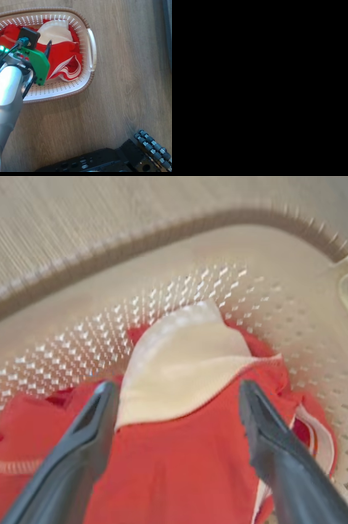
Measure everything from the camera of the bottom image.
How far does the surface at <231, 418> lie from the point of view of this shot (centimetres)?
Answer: 20.4cm
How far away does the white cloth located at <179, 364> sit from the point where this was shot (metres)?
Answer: 0.230m
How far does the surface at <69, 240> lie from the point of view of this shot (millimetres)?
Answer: 330mm
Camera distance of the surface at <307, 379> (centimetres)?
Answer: 22.6cm
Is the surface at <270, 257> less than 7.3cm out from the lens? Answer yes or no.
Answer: no
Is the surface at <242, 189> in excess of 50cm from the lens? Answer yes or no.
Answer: no
